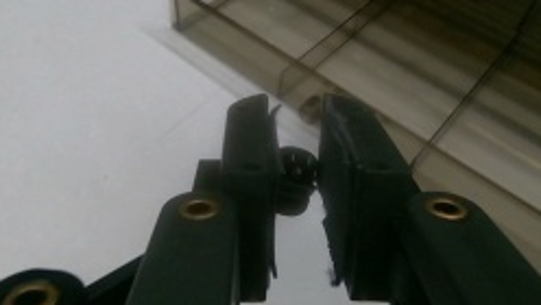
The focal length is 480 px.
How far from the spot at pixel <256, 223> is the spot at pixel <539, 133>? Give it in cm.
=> Approximately 21.0 cm.
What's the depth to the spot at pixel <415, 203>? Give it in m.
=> Approximately 0.072 m.
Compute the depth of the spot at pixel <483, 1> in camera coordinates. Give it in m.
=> Approximately 0.225 m.
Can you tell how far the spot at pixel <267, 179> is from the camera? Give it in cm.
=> Approximately 7.7 cm.
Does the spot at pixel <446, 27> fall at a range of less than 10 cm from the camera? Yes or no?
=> No.
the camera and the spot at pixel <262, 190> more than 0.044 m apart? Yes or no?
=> Yes.
